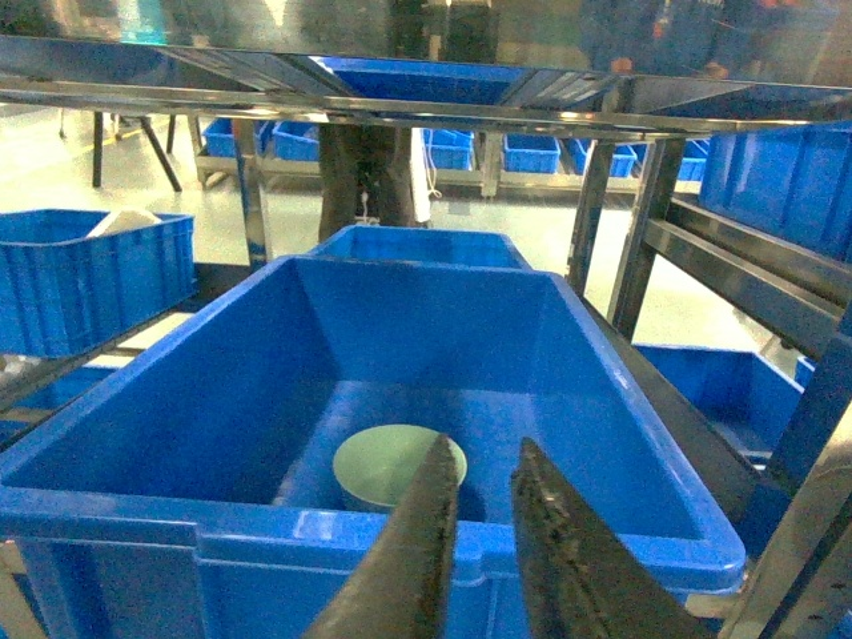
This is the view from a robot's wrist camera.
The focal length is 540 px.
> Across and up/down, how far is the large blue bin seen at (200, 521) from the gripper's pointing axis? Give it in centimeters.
Move 11.0 cm left and 11.1 cm down.
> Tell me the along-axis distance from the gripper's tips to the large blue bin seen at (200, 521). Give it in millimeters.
Roughly 76 mm ahead of the tips.
